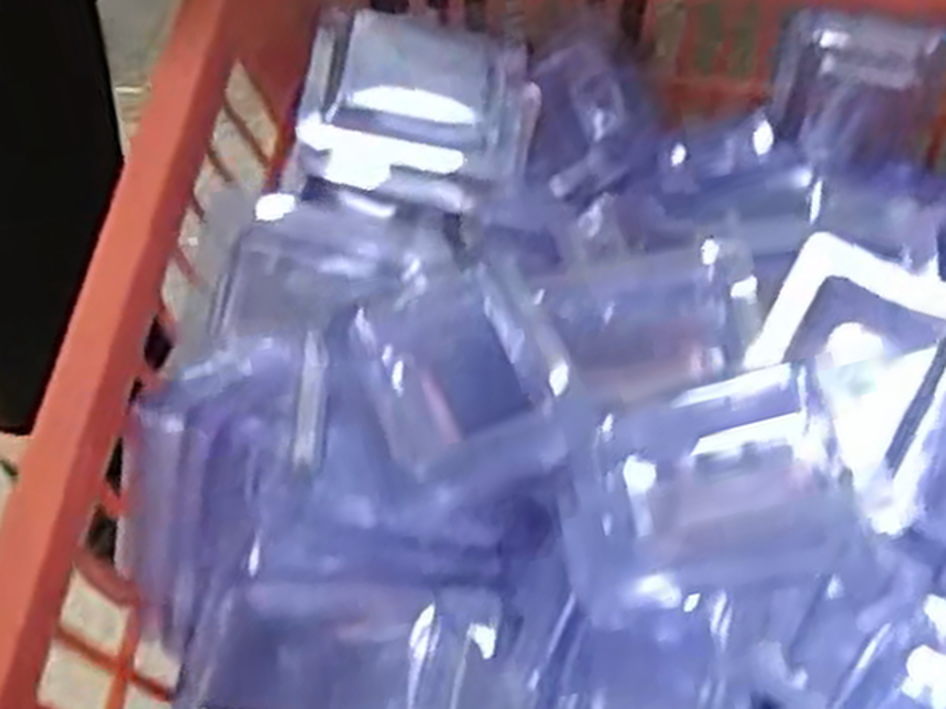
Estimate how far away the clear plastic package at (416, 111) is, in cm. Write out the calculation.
Edge pixels: (304, 84), (531, 141)
Physical size: about 9.1 cm
Size in the image = sqrt((531 - 304)^2 + (141 - 84)^2) = 234 px
Focal length: about 1240 px
Distance from the camera = focal length * physical size / size in the image = 1240 * 9.1 / 234 = 48.2 cm
